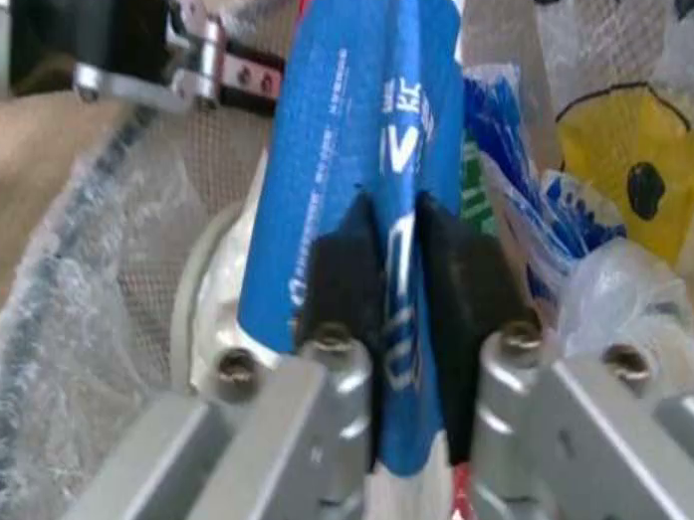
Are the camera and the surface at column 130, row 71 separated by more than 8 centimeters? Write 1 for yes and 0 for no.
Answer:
1
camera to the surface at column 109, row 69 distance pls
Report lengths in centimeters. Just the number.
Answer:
16.3
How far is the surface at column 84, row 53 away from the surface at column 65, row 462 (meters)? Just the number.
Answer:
0.102
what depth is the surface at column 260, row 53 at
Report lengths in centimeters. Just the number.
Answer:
20.7
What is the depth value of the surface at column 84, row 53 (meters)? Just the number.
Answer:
0.160
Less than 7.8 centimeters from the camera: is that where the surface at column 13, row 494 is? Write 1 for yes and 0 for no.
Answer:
0
